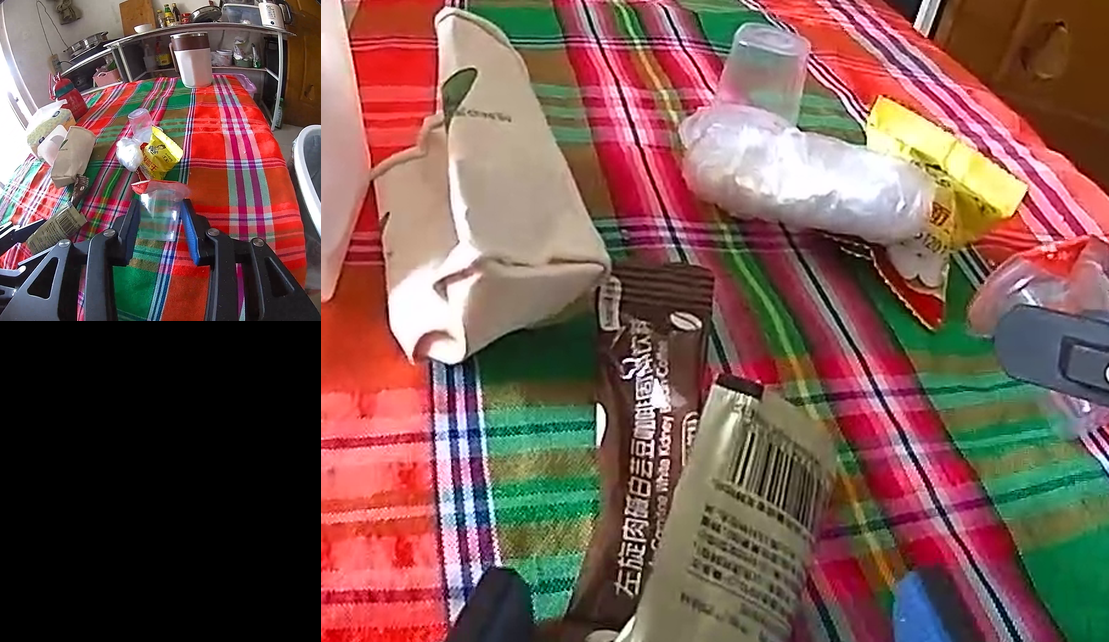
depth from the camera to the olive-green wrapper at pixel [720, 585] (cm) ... 11.4
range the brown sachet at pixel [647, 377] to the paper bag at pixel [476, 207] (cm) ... 4.7
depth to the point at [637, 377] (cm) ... 13.8
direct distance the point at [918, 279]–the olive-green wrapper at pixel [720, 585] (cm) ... 12.5
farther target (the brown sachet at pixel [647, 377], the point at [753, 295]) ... point at [753, 295]
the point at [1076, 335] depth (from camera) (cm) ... 15.6
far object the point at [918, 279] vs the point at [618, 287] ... point at [918, 279]
